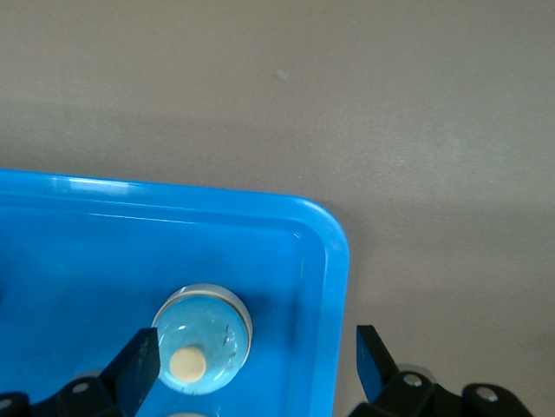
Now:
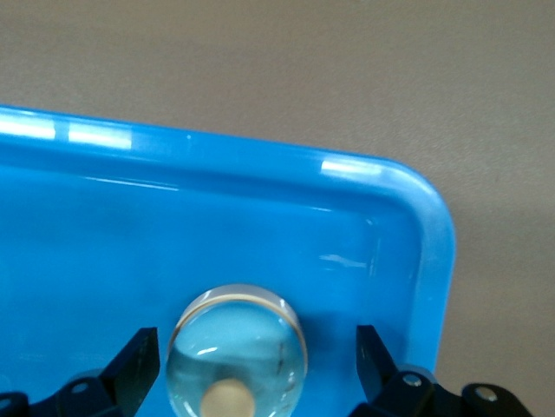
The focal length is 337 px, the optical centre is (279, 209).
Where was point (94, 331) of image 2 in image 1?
[103, 321]
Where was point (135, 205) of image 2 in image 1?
[128, 230]
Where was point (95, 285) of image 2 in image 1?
[102, 288]
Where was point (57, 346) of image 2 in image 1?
[77, 332]
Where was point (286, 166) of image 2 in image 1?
[225, 205]
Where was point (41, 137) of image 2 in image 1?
[63, 191]
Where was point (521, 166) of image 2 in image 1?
[408, 192]
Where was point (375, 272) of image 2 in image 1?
[301, 273]
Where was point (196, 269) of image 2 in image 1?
[173, 275]
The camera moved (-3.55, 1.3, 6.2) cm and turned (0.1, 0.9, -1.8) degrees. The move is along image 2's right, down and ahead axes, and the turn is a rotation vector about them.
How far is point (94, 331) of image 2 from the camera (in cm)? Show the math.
Match in image 1: (103, 321)
Lens distortion: small
Corrected for the turn = (103, 321) rotated by (-0.1, -0.9, 1.8) degrees = (93, 317)
Parallax in y = 317 - 331 = -14 px
Pixels from centre = 317 - 209 = 108 px
Depth = (focal length · move down - pixels from centre · move ahead) / parallax = (337 · 1.3 - 108 · 6.2) / (-14) = (438.1 - 669.6) / (-14) = -231.5 / (-14) = 16.5 cm
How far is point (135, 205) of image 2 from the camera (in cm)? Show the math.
Match in image 1: (128, 230)
Lens distortion: small
Corrected for the turn = (128, 230) rotated by (-0.1, -0.9, 1.8) degrees = (121, 226)
Parallax in y = 226 - 205 = 21 px
Pixels from centre = 226 - 209 = 17 px
Depth = (focal length · move down - pixels from centre · move ahead) / parallax = (337 · 1.3 - 17 · 6.2) / 21 = (438.1 - 105.4) / 21 = 332.7 / 21 = 15.8 cm
